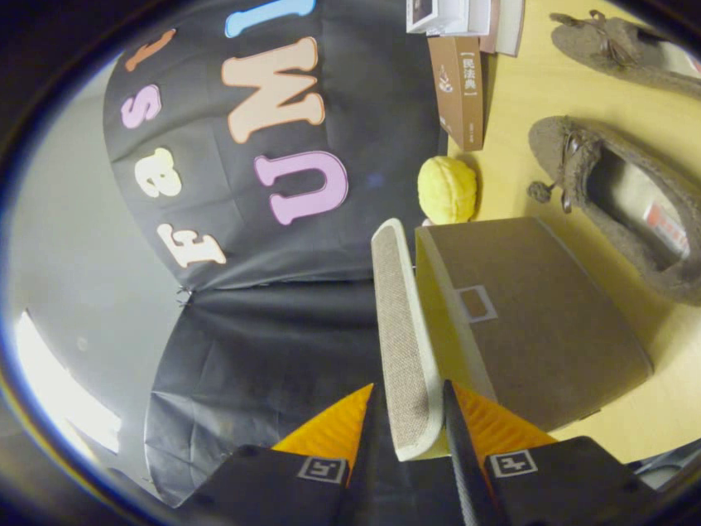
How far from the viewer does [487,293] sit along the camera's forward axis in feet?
0.682

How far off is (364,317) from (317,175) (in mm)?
664

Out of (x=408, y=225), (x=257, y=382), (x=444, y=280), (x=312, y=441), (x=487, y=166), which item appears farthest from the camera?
(x=408, y=225)

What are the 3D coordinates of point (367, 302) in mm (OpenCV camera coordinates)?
(68, 194, 1154)

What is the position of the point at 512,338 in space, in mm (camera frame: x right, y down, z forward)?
(118, 64, 168)

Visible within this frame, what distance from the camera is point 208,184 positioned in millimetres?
937

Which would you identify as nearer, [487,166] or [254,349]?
[487,166]

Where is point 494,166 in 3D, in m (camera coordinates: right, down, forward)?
(0.248, -0.209, 0.413)

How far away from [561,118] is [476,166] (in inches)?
15.35

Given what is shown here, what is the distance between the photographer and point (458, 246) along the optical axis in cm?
26.4

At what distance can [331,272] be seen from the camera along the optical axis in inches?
51.40

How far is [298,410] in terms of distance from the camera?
80.5cm

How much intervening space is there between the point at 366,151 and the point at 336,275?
0.695 meters

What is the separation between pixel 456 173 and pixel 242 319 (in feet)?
3.566

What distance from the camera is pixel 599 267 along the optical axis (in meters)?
0.196

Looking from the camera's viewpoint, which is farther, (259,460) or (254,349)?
(254,349)

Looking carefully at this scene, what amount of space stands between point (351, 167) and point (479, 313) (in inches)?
32.76

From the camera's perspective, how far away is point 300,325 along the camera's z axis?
109.8 cm

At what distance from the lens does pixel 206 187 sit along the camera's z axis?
94.9 centimetres

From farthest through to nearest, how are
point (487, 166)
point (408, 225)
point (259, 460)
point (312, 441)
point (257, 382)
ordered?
point (408, 225) > point (257, 382) > point (487, 166) > point (312, 441) > point (259, 460)

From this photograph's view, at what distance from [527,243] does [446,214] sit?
0.284 meters

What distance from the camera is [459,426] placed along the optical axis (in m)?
0.084

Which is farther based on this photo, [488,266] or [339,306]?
[339,306]
